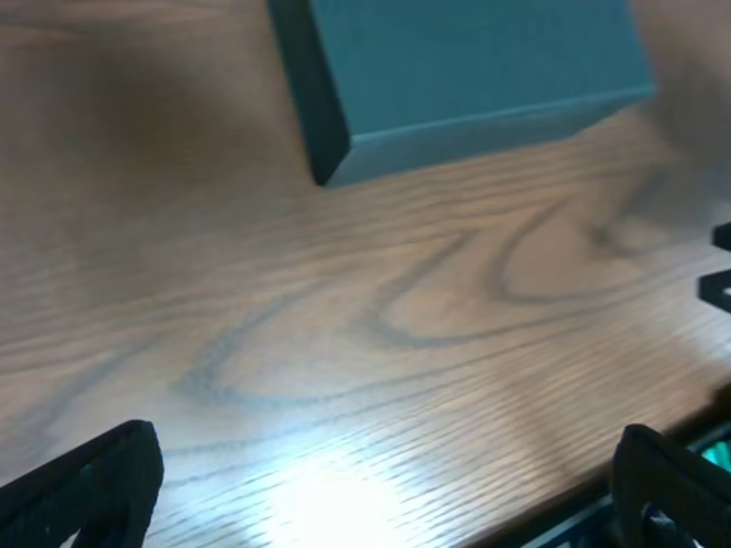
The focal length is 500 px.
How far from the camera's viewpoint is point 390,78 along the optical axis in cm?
24.8

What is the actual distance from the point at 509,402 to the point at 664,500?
0.283m

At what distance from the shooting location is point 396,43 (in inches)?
9.87

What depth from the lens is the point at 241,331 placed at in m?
0.303

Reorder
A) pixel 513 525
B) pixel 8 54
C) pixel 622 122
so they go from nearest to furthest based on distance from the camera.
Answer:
pixel 8 54 < pixel 513 525 < pixel 622 122

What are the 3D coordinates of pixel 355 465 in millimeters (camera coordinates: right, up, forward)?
(-6, -121, 314)

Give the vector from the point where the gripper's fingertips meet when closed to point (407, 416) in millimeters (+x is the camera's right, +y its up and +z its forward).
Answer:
(25, -60, 231)

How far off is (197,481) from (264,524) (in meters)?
0.048

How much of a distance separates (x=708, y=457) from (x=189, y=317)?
1.289ft

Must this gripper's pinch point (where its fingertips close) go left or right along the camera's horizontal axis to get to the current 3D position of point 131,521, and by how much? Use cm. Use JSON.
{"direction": "left", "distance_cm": 4.4}

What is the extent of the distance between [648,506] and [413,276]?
10.19 inches

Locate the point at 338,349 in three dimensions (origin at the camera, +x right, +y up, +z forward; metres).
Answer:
(-0.017, -0.048, 0.318)

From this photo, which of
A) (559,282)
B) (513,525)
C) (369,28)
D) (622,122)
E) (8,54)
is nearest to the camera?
(369,28)

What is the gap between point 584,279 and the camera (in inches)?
14.79

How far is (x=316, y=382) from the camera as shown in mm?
312

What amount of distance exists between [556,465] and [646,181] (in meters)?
0.241

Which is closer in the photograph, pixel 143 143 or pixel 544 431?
pixel 143 143

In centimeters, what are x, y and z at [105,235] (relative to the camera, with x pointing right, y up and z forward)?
(-14.9, 2.2, 28.7)

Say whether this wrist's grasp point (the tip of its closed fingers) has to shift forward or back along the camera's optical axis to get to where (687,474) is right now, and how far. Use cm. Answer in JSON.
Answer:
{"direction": "back", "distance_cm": 2.4}

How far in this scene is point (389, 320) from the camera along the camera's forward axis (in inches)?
12.96

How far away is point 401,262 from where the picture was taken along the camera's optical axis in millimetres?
335

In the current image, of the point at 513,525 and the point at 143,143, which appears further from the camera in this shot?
the point at 513,525

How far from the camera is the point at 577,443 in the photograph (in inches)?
14.18

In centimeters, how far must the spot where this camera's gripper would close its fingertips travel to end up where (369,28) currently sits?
21.9

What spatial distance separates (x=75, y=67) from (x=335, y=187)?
166mm

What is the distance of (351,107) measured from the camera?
0.787 feet

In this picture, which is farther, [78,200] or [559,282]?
[559,282]
